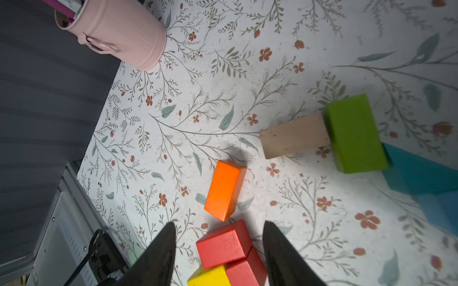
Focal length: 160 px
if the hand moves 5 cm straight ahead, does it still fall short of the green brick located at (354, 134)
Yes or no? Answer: Yes.
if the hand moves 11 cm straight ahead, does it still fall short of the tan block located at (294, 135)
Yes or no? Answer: No.
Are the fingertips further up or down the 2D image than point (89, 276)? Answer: Up.
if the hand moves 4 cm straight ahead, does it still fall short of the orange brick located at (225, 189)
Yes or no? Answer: Yes.
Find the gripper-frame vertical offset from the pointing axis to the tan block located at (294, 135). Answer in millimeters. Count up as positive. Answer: 22
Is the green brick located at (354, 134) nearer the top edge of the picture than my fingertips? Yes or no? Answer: Yes.
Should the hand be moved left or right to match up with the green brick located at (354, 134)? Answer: right
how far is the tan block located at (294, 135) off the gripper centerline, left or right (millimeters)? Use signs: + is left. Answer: -70
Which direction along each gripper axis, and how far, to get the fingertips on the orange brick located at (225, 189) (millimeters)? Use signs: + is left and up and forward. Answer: [-3, -40, 77]
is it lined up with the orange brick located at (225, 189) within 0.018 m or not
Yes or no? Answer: No.
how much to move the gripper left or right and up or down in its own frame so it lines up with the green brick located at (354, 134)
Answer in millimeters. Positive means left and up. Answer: [-111, 32]
